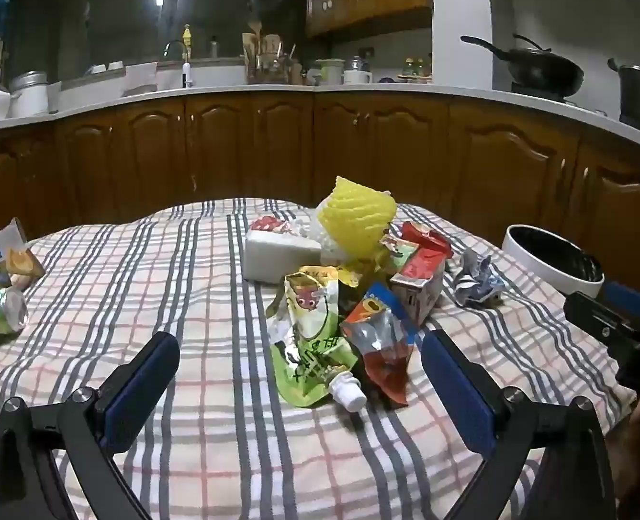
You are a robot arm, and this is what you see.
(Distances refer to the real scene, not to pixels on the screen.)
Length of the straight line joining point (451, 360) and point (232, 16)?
2.374 m

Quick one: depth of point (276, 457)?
0.152 m

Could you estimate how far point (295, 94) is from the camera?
1.421 m

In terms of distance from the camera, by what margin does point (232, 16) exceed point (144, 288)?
1.232 m

